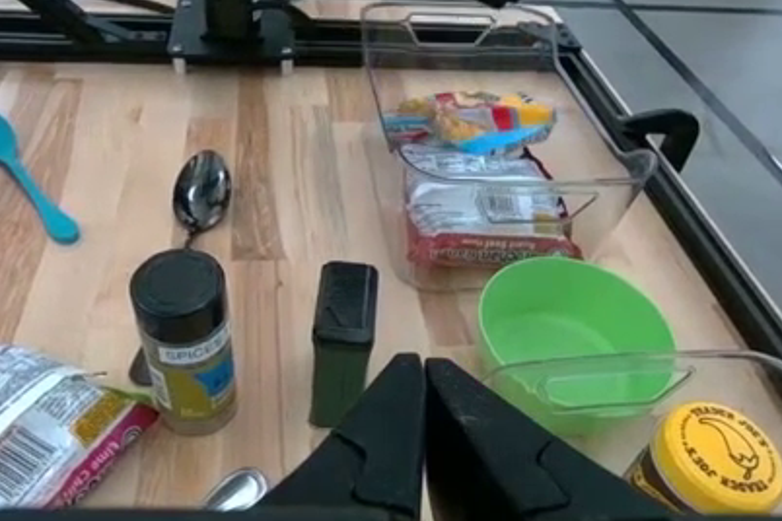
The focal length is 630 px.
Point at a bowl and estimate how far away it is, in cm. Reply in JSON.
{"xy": [563, 310], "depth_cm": 43.5}
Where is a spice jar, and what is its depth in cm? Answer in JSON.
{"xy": [709, 467], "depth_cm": 24.3}
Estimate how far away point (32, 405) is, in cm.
31.1
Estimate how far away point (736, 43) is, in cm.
304.6
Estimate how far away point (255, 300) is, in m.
0.433
